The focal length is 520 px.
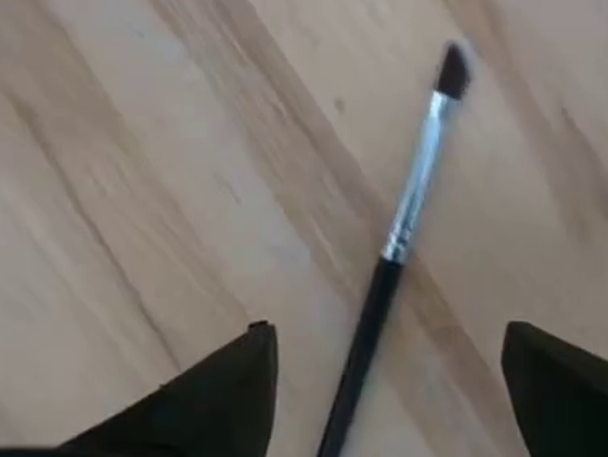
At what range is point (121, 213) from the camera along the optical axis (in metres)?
0.15

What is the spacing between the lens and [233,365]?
0.266 feet

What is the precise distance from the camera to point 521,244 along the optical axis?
0.12 metres

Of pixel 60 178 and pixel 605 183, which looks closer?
pixel 605 183

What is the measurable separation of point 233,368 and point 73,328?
3.78 inches

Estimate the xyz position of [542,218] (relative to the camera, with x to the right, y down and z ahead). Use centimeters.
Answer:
(5.6, -0.2, 11.9)

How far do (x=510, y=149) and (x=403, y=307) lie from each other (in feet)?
0.15

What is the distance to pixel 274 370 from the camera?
9.9 centimetres

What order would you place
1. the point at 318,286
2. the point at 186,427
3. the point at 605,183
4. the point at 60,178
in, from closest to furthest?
the point at 186,427
the point at 605,183
the point at 318,286
the point at 60,178

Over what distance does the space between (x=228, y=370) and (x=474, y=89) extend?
0.09m

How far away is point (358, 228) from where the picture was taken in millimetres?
132

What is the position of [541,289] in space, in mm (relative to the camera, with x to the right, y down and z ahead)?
(57, 15, 120)

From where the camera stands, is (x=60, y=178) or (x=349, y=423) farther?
(x=60, y=178)

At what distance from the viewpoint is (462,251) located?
0.409 ft

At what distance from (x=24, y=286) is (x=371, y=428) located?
0.11 m

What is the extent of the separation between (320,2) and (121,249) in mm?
85

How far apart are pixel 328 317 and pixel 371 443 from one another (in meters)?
0.04

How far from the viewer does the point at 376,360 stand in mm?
132

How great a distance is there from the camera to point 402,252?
0.13m

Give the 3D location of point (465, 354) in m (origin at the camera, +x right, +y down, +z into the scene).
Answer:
(0.040, 0.031, 0.126)

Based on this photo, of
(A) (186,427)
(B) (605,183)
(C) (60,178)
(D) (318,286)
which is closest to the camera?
(A) (186,427)

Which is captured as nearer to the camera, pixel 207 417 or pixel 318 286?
pixel 207 417

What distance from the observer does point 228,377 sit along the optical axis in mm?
77
